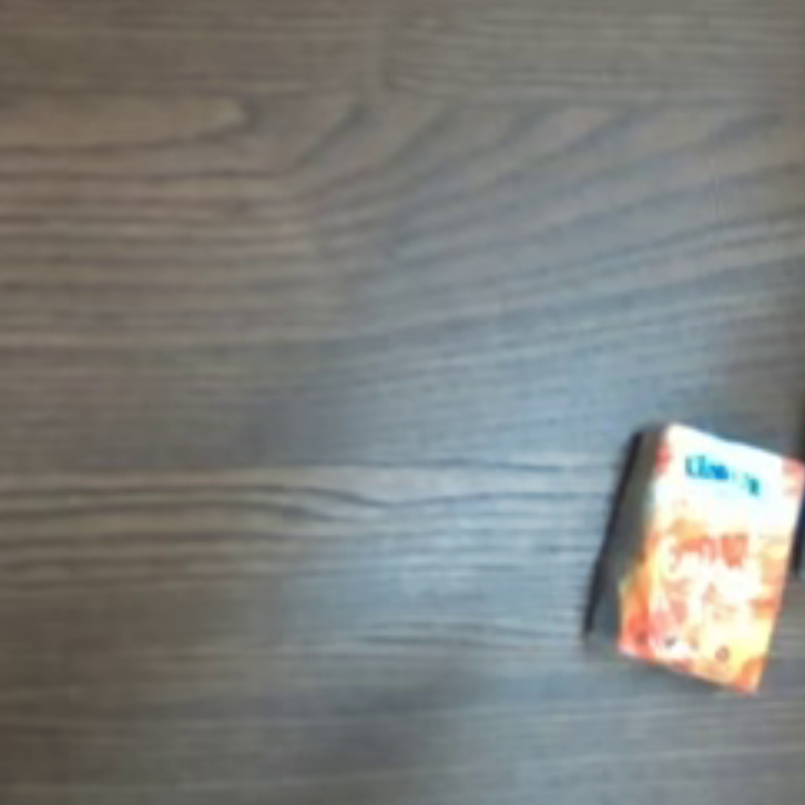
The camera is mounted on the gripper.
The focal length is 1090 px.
### Does the orange box near (706, 527) come in narrower than 10 cm? Return a boolean.
True

### Right or left? Which way must the orange box near (706, 527) be moved for it to appear horizontally centred in the photo?
Left.

